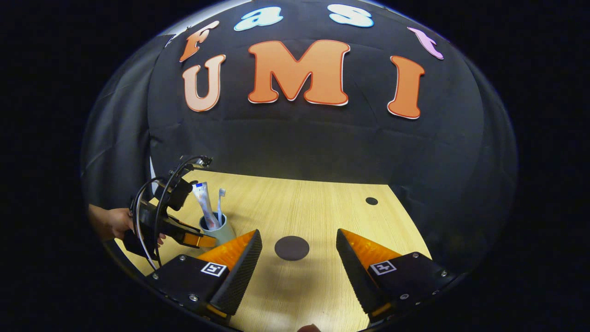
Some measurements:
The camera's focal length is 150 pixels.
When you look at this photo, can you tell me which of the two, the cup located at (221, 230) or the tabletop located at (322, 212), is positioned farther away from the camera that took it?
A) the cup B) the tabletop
B)
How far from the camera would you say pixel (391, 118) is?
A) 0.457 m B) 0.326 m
A)
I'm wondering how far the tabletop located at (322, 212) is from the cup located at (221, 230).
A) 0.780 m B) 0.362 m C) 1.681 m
B)
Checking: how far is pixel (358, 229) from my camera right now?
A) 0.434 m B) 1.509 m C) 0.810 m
A)
